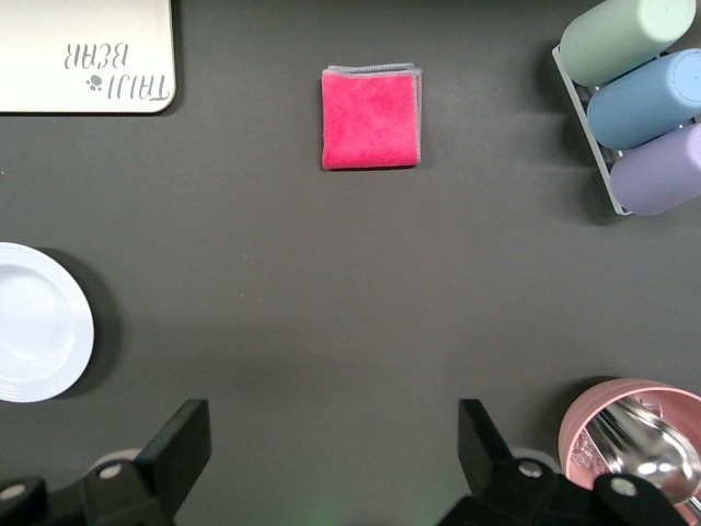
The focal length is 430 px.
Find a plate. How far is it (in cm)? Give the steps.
Position in the image: (47, 331)
Endpoints: (47, 256), (47, 398)
Apparent span = 398 - 256 = 142 px
True span: about 19.7 cm
Distance = focal length * true span / apparent span = 430 * 19.7 / 142 = 59.7 cm
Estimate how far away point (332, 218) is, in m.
0.558
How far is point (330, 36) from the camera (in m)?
0.523
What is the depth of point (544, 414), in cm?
58.7
